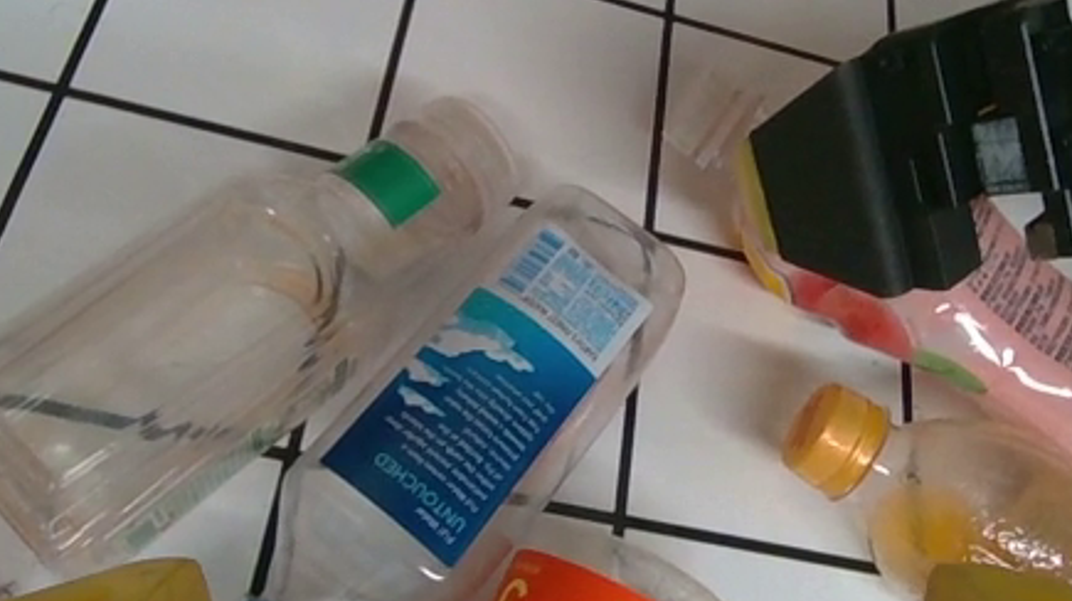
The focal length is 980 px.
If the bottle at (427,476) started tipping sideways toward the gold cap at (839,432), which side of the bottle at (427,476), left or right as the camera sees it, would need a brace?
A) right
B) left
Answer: A)
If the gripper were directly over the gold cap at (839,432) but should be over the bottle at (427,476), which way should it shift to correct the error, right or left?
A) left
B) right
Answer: A)
